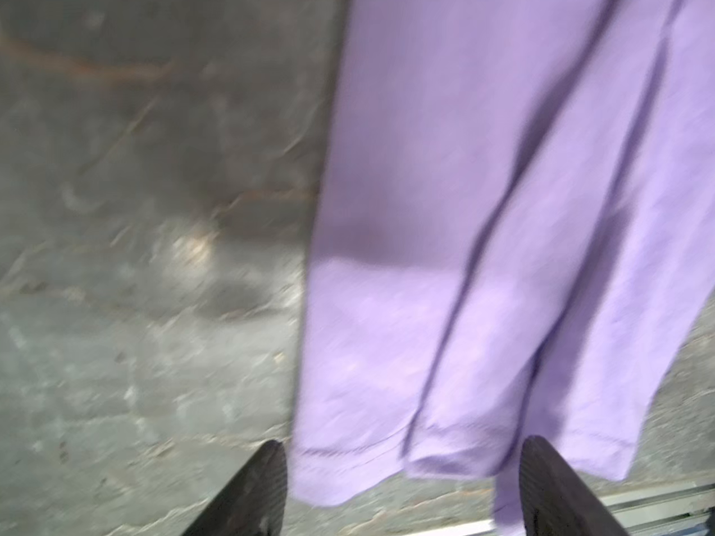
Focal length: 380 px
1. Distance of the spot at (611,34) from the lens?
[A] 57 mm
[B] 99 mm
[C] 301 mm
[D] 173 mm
[B]
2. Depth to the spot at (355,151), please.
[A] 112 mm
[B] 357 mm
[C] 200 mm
[A]
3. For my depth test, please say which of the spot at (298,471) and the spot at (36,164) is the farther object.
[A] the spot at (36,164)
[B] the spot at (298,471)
[B]
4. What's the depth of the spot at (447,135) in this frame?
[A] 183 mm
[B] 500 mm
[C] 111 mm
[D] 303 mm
[C]
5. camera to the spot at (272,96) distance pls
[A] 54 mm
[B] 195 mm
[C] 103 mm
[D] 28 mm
[C]
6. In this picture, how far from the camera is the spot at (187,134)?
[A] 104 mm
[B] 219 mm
[A]
